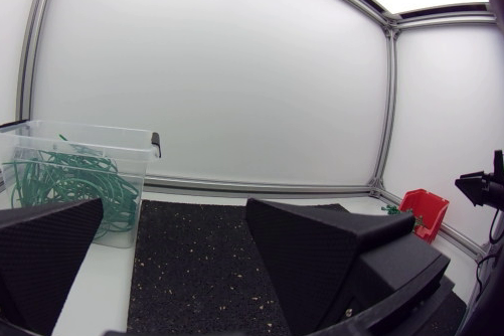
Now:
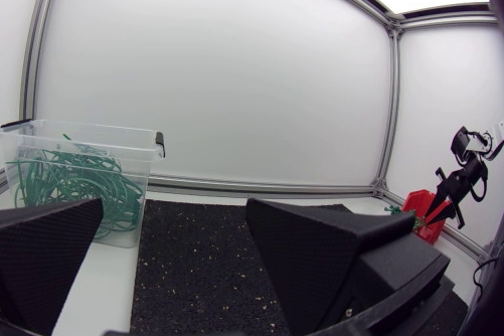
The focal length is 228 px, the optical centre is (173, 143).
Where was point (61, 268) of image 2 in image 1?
on the gripper
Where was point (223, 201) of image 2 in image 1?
[219, 201]
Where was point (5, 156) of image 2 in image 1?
[1, 157]
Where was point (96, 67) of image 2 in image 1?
[92, 68]
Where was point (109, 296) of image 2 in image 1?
[106, 296]
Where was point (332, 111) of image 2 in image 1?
[328, 111]
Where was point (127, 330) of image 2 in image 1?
[124, 330]
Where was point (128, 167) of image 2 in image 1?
[124, 167]
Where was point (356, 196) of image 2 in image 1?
[353, 196]
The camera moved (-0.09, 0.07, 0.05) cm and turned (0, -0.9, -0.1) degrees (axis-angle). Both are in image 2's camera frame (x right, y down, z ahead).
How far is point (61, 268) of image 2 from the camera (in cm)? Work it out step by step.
Same point in image 1: it moves with the camera, so can't triangulate
Depth ≈ 7.0 cm
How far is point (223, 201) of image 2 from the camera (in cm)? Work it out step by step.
Same point in image 1: (219, 201)
Lens distortion: small
Corrected for the turn = (219, 201) rotated by (0, 0.9, 0.1) degrees = (223, 201)
Shift in x = 223 - 223 = 0 px, too small to triangulate
Depth ≈ 59.2 cm
